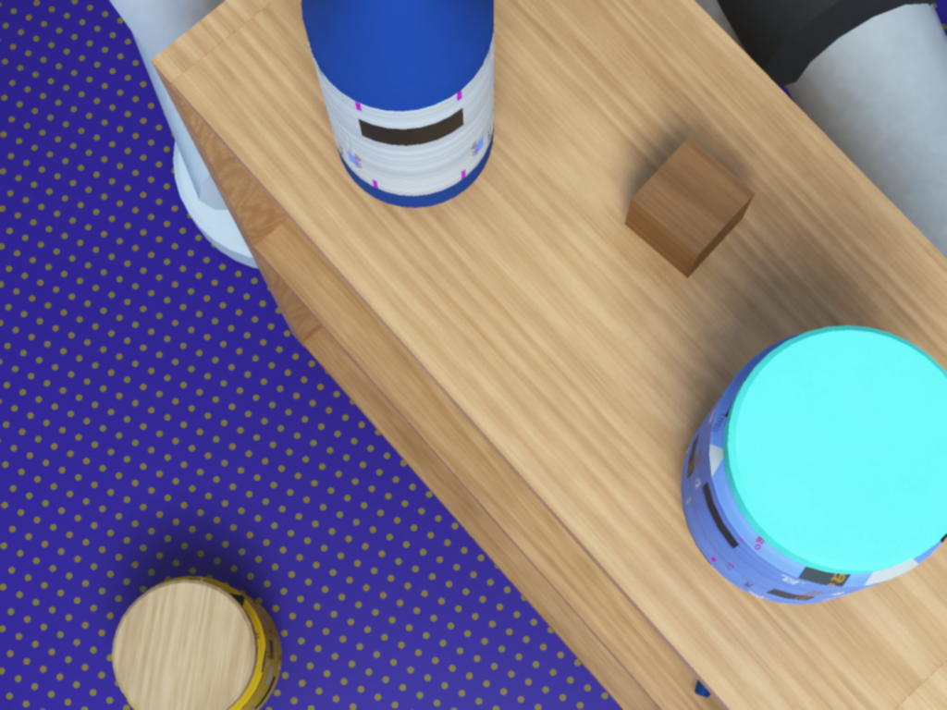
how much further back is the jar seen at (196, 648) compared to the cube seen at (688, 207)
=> Approximately 353 mm.
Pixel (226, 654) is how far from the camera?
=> That's 937 mm.
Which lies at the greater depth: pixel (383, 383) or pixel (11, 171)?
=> It would be pixel (11, 171).
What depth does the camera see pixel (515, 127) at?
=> 624 mm or so.
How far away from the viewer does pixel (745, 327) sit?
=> The depth is 606 mm.
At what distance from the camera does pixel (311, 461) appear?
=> It's 1062 mm away.
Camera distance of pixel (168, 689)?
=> It's 933 mm away.
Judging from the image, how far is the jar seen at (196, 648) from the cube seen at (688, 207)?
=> Straight line: 476 mm.
